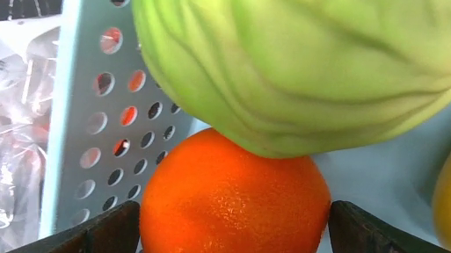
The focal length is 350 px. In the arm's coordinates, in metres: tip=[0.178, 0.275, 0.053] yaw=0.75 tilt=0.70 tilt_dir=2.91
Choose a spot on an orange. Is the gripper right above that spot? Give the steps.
Orange: at (234, 218)
Going straight down, the gripper lands at: (235, 207)
Error right in the picture ≈ 0.016 m
Error up in the picture ≈ 0.013 m, after correcting for the viewing angle (in raw pixels, the point is below the landing spot)
Picture right, in the arm's axes = (cos(yaw), sin(yaw)) = (cos(0.75), sin(0.75)) = (0.732, 0.682)
Picture up, in the arm's axes = (-sin(yaw), cos(yaw)) = (-0.682, 0.732)
Move = error right * picture right + error up * picture up = 0.016 * (0.732, 0.682) + 0.013 * (-0.682, 0.732) = (0.003, 0.020) m
New position = tip + move = (0.178, 0.275) + (0.003, 0.020) = (0.181, 0.295) m
Length of the move = sqrt(0.003^2 + 0.020^2) = 0.02022 m
Lined up (within 0.02 m)? 0.02022 >= 0.02, so no
